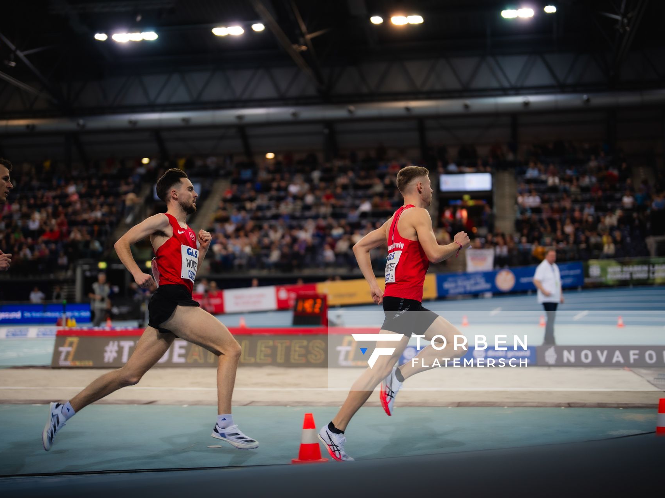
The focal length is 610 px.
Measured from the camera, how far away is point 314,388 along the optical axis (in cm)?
823

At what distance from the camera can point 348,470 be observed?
247 cm

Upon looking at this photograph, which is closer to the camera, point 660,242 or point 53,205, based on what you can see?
point 660,242

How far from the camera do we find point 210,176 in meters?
30.7

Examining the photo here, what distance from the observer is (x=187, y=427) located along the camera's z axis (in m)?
5.67

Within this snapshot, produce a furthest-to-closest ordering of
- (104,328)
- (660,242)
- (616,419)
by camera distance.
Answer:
(660,242) > (104,328) > (616,419)

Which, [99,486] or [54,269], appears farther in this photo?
[54,269]

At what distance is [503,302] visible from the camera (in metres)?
18.6

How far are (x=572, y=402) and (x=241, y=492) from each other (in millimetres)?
5212

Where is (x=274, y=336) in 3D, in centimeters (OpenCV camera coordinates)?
(-102, 153, 1068)

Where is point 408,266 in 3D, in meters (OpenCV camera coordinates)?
(0.58, 0.13, 4.64)

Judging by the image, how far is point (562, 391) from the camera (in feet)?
24.0

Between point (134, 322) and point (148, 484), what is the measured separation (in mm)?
19377

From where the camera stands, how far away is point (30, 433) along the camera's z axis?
5457mm

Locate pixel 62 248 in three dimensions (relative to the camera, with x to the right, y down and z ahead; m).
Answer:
(-11.05, -0.04, 24.84)

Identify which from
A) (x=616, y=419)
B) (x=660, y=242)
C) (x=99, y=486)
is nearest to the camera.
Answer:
(x=99, y=486)

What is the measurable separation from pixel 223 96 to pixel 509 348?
22.0 m

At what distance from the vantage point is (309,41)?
868 inches

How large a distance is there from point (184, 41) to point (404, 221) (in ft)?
82.7

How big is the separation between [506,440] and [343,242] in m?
17.5

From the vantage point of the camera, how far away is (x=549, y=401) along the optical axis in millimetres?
6631

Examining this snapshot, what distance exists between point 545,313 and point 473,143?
19353 mm
